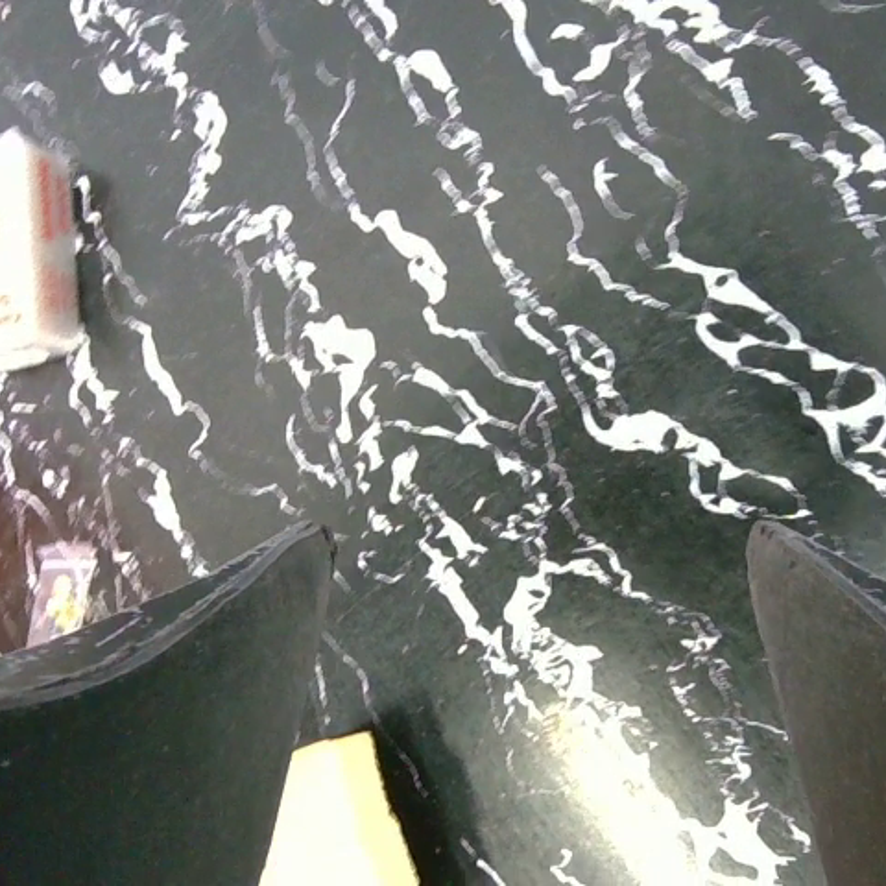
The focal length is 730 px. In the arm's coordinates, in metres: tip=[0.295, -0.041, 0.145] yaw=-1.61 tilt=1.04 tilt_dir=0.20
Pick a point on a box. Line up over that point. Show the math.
Box: at (15, 290)
Where the gripper would land: (674, 541)
Offset right in the picture ≈ -0.321 m
Offset up in the picture ≈ 0.128 m
Picture right, in the arm's axes = (cos(yaw), sin(yaw)) = (cos(-1.61), sin(-1.61)) = (-0.039, -0.999)
Picture up, in the arm's axes = (-sin(yaw), cos(yaw)) = (0.999, -0.039)
Move = offset right × picture right + offset up × picture up = -0.321 × (-0.039, -0.999) + 0.128 × (0.999, -0.039) = (0.140, 0.316) m
Target = tip + move = (0.295, -0.041) + (0.140, 0.316) = (0.435, 0.275) m
Length of the move = √(0.140² + 0.316²) = 0.346 m
Lined up before moving (within 0.02 m)? 0.346 ≥ 0.02, so no
